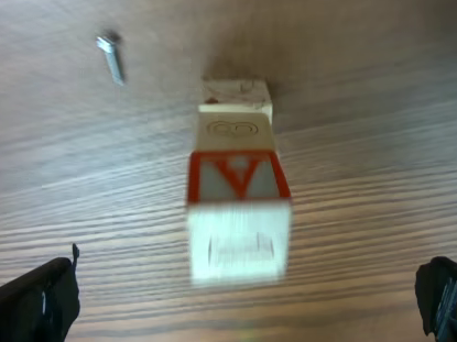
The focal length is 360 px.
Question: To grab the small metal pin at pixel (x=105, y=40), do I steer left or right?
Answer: left

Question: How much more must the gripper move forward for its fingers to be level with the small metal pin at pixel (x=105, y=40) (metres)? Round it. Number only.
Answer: 0.09

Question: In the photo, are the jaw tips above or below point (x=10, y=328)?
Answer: above

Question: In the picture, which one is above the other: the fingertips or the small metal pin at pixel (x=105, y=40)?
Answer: the small metal pin at pixel (x=105, y=40)

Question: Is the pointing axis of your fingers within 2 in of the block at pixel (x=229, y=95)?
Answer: yes

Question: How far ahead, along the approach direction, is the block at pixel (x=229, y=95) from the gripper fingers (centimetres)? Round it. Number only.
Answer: 8

